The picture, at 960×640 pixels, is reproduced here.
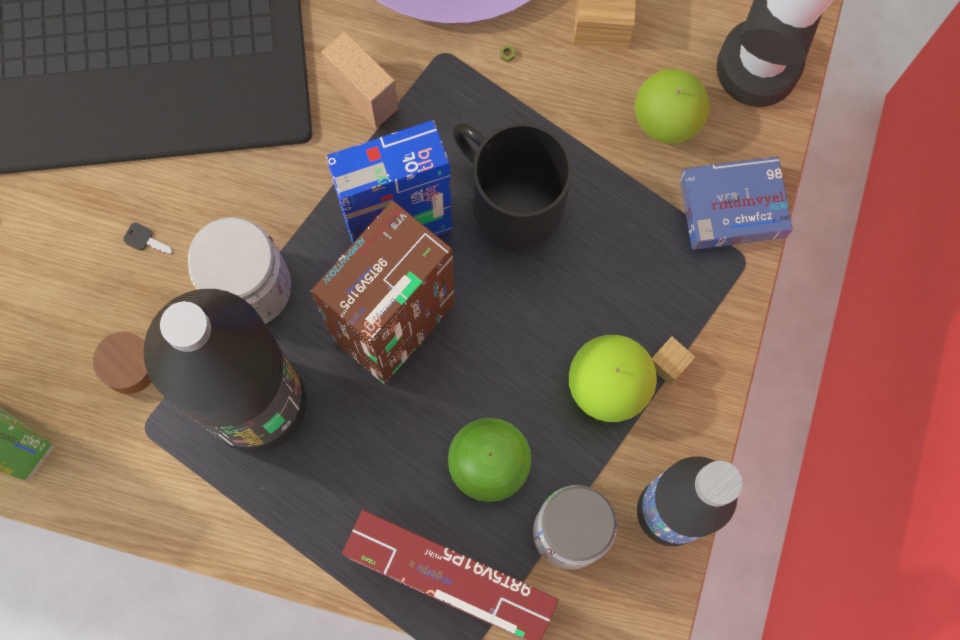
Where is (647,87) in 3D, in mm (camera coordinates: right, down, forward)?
(148, -206, 1197)

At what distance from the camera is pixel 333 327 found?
1103 millimetres

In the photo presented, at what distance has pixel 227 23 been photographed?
124.7cm

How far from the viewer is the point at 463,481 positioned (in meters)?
1.12

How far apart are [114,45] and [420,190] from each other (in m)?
0.36

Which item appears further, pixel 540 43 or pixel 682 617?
pixel 540 43

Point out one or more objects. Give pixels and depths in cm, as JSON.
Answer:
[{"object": "box", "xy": [735, 203], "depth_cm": 119.7}]

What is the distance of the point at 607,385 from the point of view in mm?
1119

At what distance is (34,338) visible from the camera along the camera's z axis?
46.94 inches

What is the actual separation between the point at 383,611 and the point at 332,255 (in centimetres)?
31.5

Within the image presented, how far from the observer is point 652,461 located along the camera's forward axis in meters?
1.17

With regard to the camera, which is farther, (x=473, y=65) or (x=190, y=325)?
(x=473, y=65)

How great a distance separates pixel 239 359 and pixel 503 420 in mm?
289

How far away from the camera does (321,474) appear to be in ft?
3.83

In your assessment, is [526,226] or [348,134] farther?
[348,134]

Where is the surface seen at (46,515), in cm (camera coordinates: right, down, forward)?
(-37.1, 16.7, 115.8)

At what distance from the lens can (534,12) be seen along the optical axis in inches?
49.86

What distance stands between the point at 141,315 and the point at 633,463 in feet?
1.48
